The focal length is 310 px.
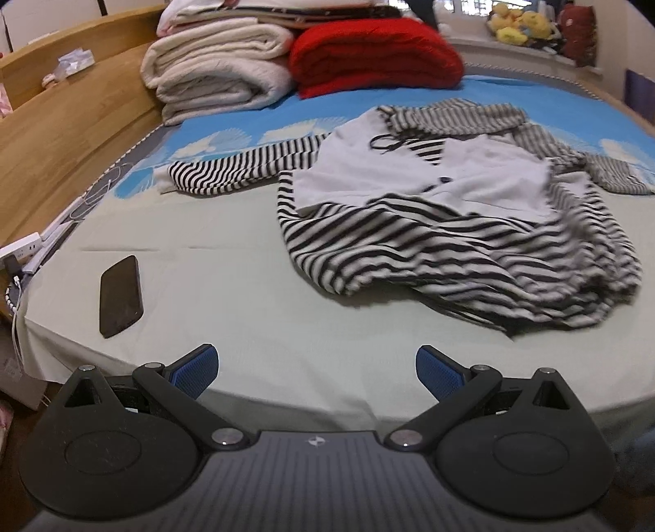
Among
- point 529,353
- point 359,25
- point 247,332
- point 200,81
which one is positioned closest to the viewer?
point 529,353

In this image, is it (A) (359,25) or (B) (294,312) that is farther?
(A) (359,25)

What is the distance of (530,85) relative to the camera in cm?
86.4

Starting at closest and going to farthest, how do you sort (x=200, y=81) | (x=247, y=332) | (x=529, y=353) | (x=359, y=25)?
(x=529, y=353), (x=247, y=332), (x=359, y=25), (x=200, y=81)

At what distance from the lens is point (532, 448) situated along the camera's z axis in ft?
0.152

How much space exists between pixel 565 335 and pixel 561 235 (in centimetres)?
13.9

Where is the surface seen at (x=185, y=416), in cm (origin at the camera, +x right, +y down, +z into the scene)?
(-3.4, 3.6, 6.5)

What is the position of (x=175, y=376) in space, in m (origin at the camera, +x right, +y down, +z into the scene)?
(-0.052, 0.037, 0.097)

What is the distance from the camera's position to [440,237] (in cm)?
30.2

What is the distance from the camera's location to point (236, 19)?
0.789 m

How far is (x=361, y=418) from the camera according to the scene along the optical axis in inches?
9.48

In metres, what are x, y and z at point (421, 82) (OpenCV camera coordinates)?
(0.352, -0.670, 0.866)

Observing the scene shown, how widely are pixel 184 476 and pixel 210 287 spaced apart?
0.358 meters

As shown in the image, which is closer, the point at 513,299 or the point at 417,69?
the point at 513,299

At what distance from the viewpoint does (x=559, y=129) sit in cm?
57.1

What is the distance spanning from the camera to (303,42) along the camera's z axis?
820 millimetres

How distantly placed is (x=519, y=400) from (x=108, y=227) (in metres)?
0.763

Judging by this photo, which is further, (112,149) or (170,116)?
(170,116)

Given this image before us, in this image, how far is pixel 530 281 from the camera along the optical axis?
270 mm

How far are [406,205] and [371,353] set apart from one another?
18.8cm

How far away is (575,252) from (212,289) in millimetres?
460

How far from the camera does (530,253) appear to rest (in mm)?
306

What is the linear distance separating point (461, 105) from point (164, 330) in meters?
0.737
